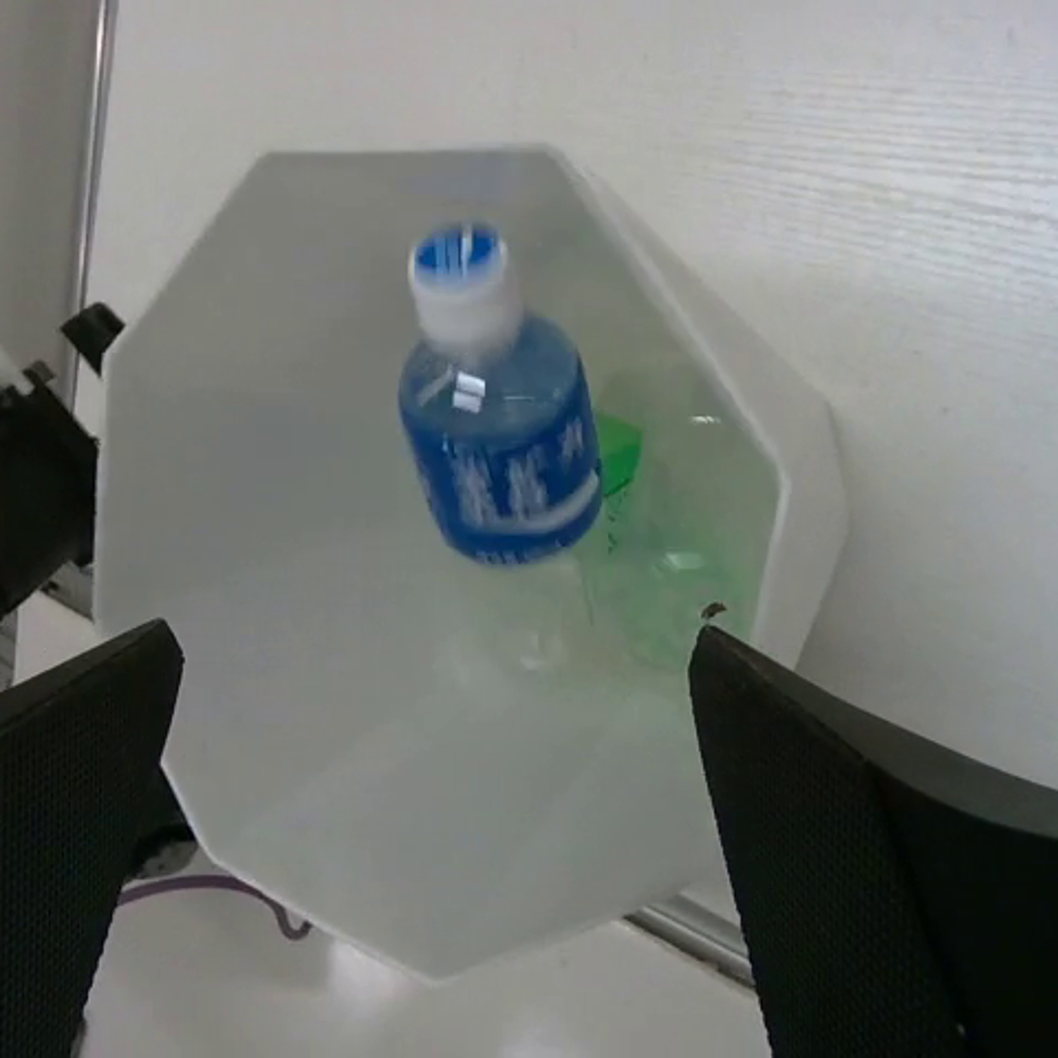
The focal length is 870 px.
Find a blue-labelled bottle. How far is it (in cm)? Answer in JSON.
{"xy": [501, 450], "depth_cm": 26.3}
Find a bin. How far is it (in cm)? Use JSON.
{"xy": [294, 728], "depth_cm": 31.1}
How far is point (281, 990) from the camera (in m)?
0.678
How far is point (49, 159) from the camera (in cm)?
72.6
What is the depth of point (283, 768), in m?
0.299
